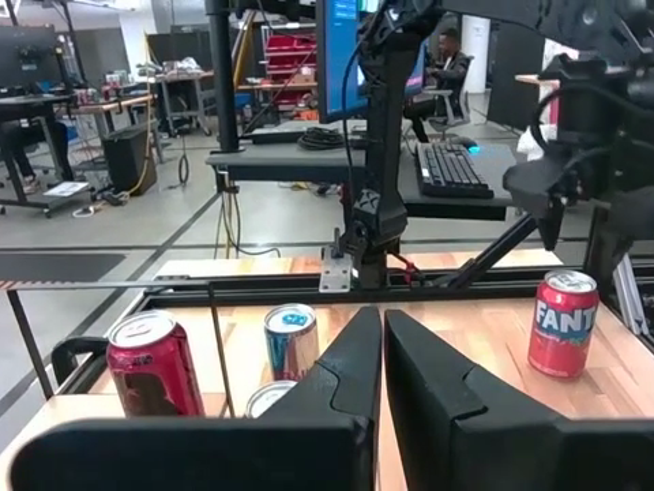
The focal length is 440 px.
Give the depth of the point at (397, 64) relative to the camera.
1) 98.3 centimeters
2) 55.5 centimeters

2

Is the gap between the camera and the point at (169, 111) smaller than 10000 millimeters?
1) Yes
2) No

1

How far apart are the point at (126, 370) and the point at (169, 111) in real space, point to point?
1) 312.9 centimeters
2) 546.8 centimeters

2

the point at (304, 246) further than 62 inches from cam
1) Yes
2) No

1

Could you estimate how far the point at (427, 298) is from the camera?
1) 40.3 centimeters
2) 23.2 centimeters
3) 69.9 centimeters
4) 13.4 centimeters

3

